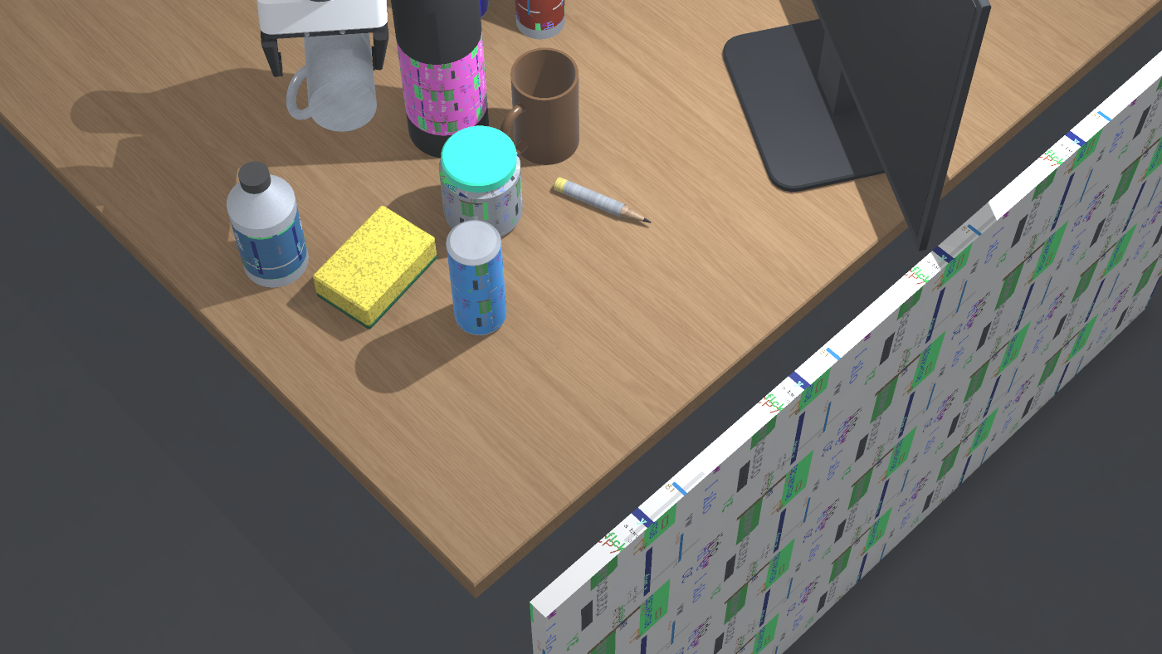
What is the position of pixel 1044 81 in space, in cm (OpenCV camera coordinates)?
(51.3, -27.1, 204.9)

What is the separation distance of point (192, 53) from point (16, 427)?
27.66 inches

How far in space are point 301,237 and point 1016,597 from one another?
41.96 inches

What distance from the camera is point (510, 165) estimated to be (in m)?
1.867

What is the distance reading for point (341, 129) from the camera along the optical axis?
1.815 m

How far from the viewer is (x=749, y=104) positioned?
2.021m

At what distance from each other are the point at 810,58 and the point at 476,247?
50.6 cm

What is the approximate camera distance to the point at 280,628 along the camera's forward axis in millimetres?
2354

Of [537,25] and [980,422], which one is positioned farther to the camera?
[980,422]

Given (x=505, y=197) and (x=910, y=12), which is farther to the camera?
(x=505, y=197)

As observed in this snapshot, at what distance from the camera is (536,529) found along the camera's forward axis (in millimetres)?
1761

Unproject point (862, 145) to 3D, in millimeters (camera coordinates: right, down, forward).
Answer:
(303, -195, 1990)

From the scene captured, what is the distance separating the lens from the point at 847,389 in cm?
178.7

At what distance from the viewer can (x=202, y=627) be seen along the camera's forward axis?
235.6 centimetres

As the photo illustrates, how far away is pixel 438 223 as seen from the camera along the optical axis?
6.401 feet

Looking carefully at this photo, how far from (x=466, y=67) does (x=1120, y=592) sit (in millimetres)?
1120

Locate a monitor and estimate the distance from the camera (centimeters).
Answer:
[888, 84], 177.4 centimeters

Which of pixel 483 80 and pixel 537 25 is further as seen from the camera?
pixel 537 25

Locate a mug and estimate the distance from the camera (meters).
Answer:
[336, 82], 1.771 meters
